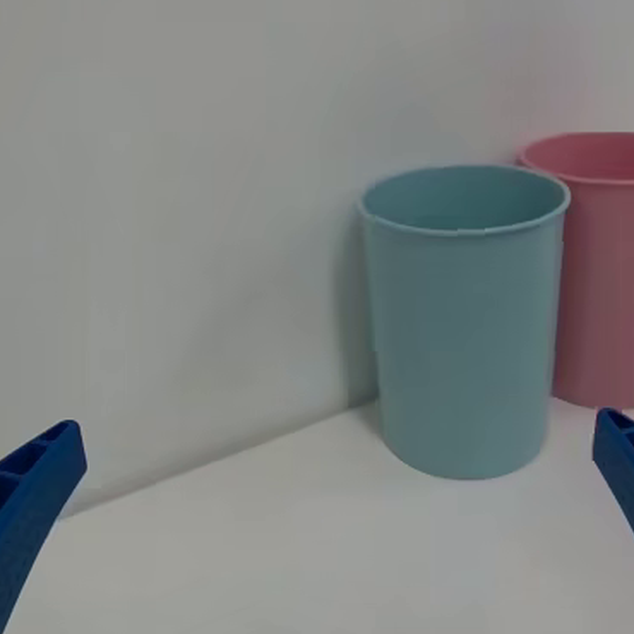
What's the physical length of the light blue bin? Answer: 26.4 cm
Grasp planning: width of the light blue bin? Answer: 14.5 cm
